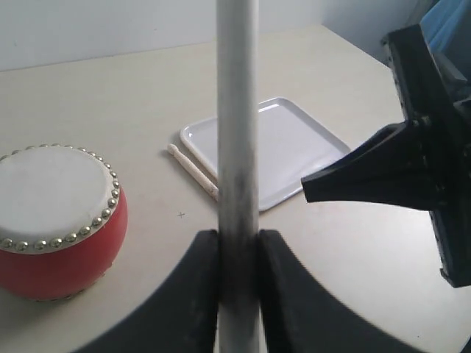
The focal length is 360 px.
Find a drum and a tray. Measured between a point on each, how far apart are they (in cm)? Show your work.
Drum: at (64, 209), depth ≈ 31.1 cm
Tray: at (296, 146), depth ≈ 61.6 cm
Difference across the image ≈ 26.0 cm
Depth difference = 61.6 - 31.1 = 30.5 cm
Distance = √(difference across the image² + depth difference²) = √(26.0² + 30.5²) = 40.1 cm
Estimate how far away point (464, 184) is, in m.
0.195
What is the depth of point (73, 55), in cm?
65.5
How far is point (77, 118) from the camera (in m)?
0.556
